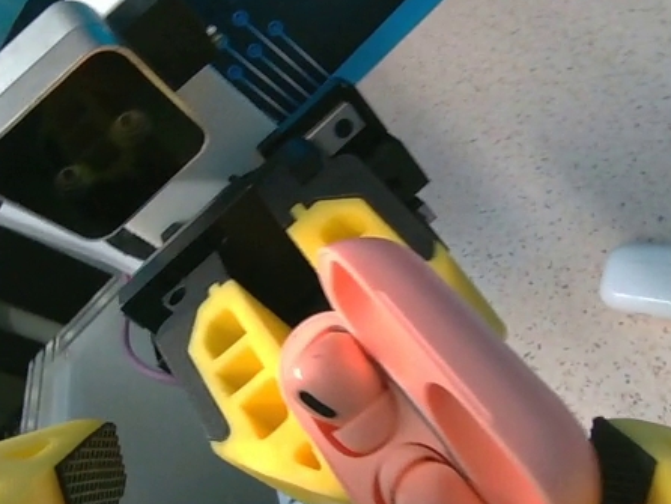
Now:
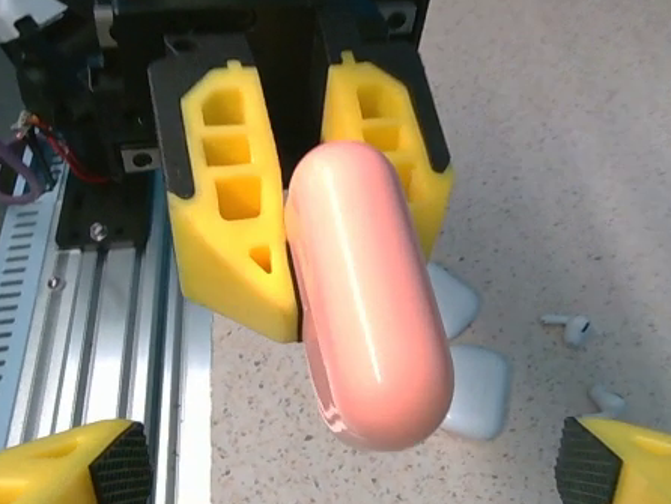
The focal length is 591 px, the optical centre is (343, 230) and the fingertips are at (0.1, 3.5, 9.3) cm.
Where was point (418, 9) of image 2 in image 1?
[355, 104]
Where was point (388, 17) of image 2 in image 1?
[335, 132]
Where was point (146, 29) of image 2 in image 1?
[149, 301]
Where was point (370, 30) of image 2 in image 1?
[304, 171]
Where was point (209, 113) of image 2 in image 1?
[214, 344]
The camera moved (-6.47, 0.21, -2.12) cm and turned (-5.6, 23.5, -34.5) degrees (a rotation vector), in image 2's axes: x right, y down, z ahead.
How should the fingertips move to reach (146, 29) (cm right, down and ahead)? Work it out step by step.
In image 1: (149, 301)
Lens distortion: small
Without the rotation = (149, 301) rotated by (5.6, -23.5, 34.5) degrees = (-157, 16)
Disparity in x = -157 - 146 = -303 px
Pixels from centre = -157 - 343 = -500 px
Depth = (focal length * move right - pixels from centre * move ahead) / disparity = (591 * (-6.47) - (-500) * (-2.12)) / (-303) = (-3823.77 - 1060) / (-303) = -4883.77 / (-303) = 16.1 cm
Right of the camera = (x - centre x) * depth / focal length = (146 - 343) * 16.1 / 591 = -5.4 cm
Down from the camera = (y - centre y) * depth / focal length = (29 - 230) * 16.1 / 591 = -5.5 cm
From the fingertips = (right, down, depth) - fingertips = (-5.4, -5.5, 16.1) - (0.1, 3.5, 9.3) = (-5.5, -9.0, 6.8) cm
Would the fingertips close on that exact spot? no
